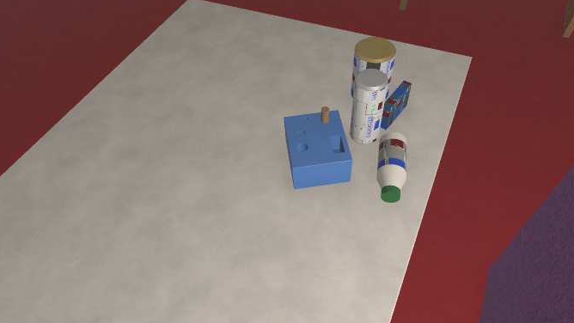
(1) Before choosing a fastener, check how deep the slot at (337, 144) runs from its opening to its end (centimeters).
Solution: 3.6
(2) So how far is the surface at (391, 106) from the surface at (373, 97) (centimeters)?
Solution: 8.4
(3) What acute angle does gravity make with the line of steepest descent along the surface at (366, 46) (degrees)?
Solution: 90
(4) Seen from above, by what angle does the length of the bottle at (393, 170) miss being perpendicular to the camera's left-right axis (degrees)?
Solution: 15
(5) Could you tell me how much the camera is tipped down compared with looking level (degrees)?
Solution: 51
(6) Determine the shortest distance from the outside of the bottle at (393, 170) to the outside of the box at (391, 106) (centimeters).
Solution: 4.8
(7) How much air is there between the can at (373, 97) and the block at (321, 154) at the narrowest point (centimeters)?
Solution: 2.2
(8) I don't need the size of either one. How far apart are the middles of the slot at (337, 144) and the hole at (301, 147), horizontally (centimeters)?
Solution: 5.8
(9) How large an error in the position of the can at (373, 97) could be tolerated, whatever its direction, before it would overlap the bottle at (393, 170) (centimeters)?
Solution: 1.5
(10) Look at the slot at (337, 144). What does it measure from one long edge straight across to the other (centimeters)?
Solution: 1.9
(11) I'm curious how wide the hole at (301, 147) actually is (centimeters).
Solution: 1.9
